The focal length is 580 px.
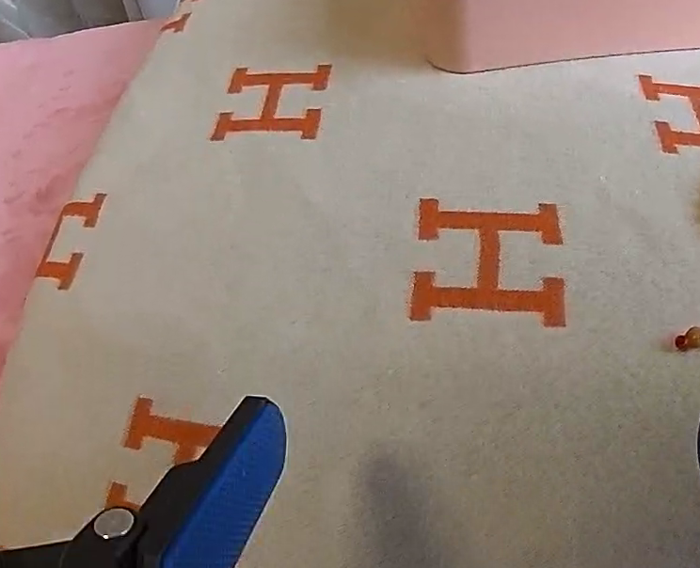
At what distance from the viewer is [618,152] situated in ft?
0.604

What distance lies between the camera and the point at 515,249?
0.568 feet

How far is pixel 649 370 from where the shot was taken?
0.145 meters

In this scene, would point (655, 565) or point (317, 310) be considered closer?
point (655, 565)

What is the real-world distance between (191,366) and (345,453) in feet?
0.186

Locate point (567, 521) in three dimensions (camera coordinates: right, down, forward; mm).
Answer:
(52, 62, 131)

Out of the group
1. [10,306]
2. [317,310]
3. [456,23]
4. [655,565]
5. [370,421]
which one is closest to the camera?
[655,565]

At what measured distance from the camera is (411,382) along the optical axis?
159mm

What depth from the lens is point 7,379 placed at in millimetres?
189

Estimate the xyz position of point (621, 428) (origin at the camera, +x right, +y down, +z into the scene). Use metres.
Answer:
(0.071, 0.040, 0.139)

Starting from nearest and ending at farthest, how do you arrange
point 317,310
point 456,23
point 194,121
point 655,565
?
1. point 655,565
2. point 317,310
3. point 456,23
4. point 194,121

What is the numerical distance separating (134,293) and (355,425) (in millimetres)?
93

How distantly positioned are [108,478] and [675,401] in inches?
6.65

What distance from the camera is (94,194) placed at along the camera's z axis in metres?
0.224

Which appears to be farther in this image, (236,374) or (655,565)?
(236,374)

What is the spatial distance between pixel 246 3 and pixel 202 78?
0.196 feet

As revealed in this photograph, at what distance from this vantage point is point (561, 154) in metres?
0.188

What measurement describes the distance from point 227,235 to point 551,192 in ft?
0.366

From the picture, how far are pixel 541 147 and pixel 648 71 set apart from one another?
0.067 m

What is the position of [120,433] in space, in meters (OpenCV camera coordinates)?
(-0.074, 0.047, 0.169)

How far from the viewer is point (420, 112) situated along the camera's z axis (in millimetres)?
211

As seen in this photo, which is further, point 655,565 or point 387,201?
point 387,201

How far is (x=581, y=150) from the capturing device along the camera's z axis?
18.8cm
